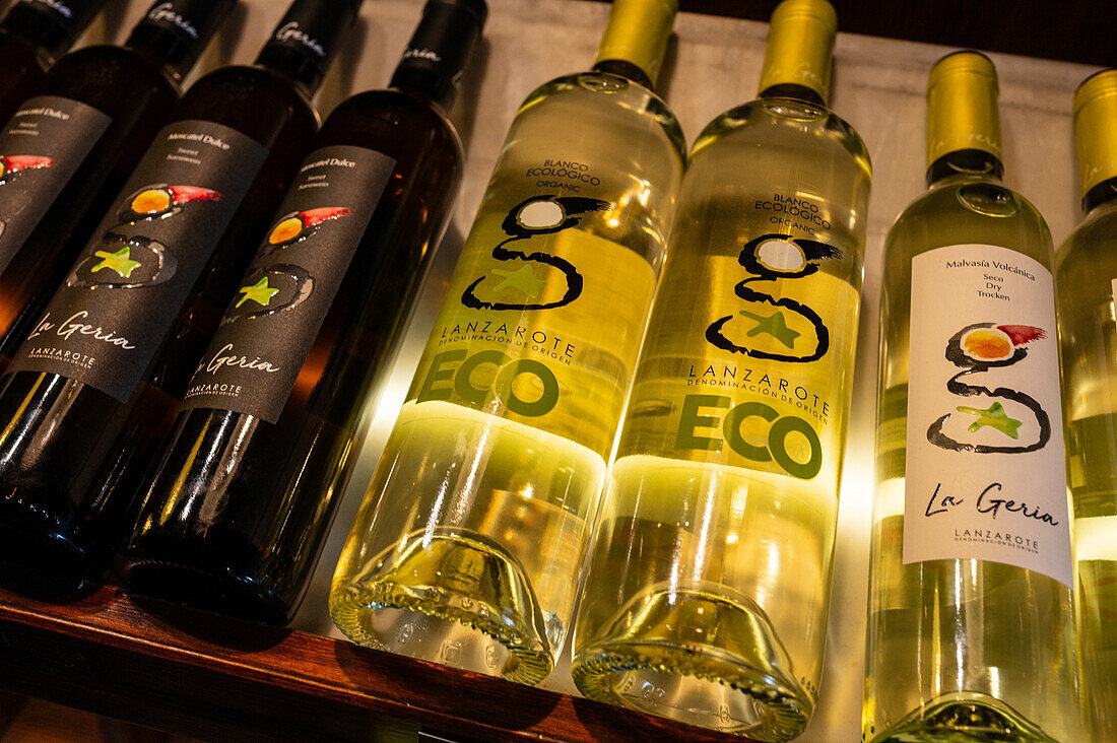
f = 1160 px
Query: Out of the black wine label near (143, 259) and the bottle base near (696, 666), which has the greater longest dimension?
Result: my pick is the black wine label
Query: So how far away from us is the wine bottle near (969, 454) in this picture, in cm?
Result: The camera is 40.5 cm from the wine bottle near (969, 454).
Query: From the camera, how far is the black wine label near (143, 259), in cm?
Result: The camera is 45.8 cm from the black wine label near (143, 259).
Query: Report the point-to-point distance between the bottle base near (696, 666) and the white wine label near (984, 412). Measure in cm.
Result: 14.3 cm
